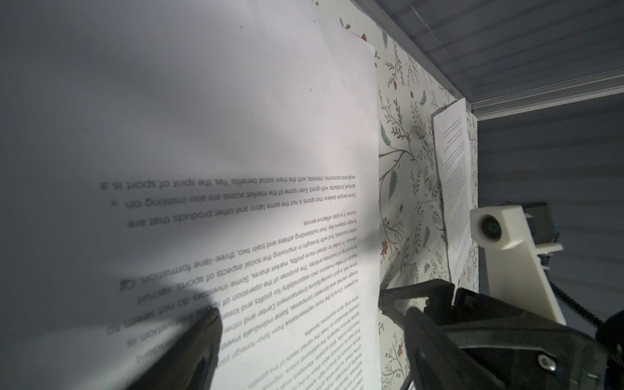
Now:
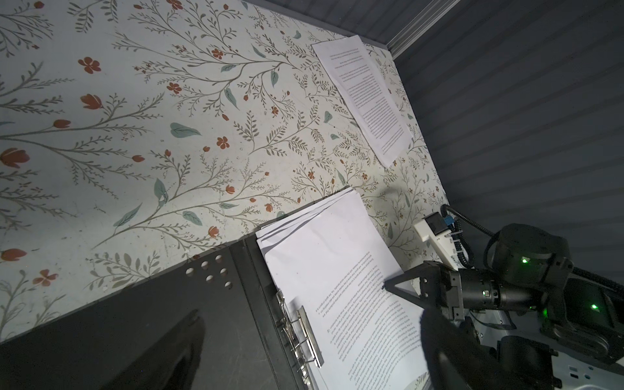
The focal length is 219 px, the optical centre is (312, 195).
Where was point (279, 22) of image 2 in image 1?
[411, 75]
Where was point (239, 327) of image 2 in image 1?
out of view
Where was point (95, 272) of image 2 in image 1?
out of view
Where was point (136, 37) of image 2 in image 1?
[199, 119]
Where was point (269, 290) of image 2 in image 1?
out of view
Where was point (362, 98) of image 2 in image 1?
[453, 195]
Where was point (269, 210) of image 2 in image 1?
out of view
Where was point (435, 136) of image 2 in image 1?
hidden
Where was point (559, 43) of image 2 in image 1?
out of view
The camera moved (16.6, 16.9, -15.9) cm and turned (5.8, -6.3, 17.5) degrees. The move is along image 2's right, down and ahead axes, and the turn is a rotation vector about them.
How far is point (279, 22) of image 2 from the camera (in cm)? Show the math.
In image 1: (411, 75)
Lens distortion: small, but non-square pixels can throw off triangulation
Estimated depth ≈ 41.6 cm
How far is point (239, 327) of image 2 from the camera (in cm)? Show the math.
In image 1: out of view, so can't triangulate
Estimated depth ≈ 24.1 cm
